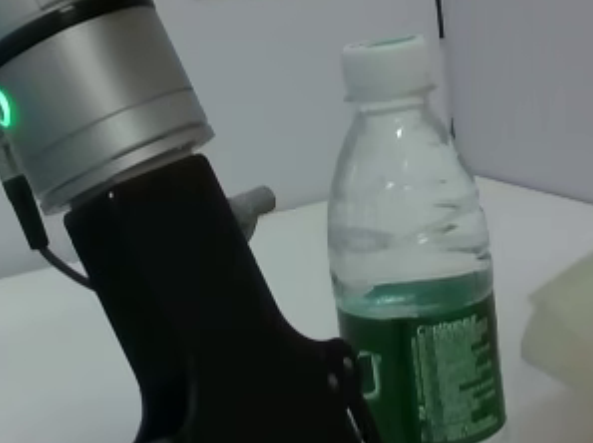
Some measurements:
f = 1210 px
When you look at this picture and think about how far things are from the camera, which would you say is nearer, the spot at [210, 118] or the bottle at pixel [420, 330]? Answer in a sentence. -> The nearer to the camera, of the spot at [210, 118] and the bottle at pixel [420, 330], is the bottle at pixel [420, 330].
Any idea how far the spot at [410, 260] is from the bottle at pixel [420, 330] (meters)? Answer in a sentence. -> A straight line from the spot at [410, 260] to the bottle at pixel [420, 330] would be 0.026m long.
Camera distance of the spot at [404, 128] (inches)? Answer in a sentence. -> Seen from the camera, the spot at [404, 128] lies at a depth of 17.2in.
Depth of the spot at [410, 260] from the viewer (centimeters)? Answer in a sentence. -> The spot at [410, 260] appears at a camera distance of 43.6cm.
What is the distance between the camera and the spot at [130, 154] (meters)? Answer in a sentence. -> The spot at [130, 154] has a depth from the camera of 0.328m.
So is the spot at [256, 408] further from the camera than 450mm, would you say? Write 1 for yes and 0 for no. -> 0
